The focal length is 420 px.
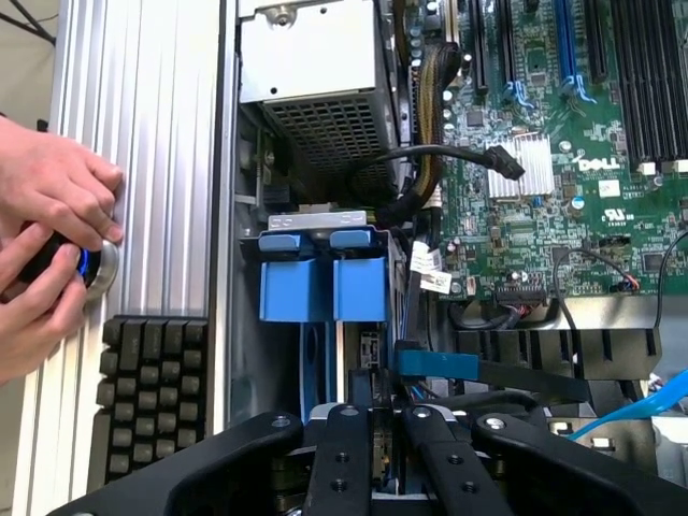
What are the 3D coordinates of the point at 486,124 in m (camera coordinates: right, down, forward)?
(0.106, -0.102, 0.312)

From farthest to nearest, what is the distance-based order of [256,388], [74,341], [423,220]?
[74,341] → [423,220] → [256,388]

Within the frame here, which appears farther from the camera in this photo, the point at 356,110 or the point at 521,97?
the point at 521,97

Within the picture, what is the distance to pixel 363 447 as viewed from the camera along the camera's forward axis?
0.09 meters

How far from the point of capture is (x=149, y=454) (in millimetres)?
314

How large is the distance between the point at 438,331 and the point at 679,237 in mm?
170

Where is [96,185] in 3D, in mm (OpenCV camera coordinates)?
(-212, -66, 360)

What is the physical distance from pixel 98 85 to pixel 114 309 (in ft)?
0.73

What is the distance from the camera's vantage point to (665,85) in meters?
0.29

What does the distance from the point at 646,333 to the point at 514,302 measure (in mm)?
87

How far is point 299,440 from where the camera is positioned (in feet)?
0.33

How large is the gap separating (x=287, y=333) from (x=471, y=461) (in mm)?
157

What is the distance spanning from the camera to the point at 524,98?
0.985ft

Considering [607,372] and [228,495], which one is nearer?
[228,495]

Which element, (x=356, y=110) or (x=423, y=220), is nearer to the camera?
(x=356, y=110)

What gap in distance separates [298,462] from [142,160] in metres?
0.37

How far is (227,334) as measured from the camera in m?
0.17

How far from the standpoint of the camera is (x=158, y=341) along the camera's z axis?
1.068 ft

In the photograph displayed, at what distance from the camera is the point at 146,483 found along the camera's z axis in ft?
0.26

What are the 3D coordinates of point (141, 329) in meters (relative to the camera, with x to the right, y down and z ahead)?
(-0.160, 0.053, 0.332)

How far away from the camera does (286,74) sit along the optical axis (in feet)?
0.61

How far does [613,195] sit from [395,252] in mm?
189

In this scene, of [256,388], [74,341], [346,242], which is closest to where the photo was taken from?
[346,242]
